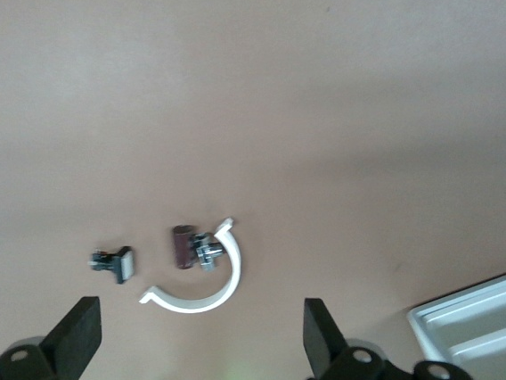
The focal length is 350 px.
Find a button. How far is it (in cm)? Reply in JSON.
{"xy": [114, 264], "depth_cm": 51.8}
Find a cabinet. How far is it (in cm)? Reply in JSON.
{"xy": [461, 325], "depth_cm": 50.9}
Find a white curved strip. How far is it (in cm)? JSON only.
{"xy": [206, 304], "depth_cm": 54.8}
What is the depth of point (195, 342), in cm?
59.3
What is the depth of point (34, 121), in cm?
48.9
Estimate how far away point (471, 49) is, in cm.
42.8
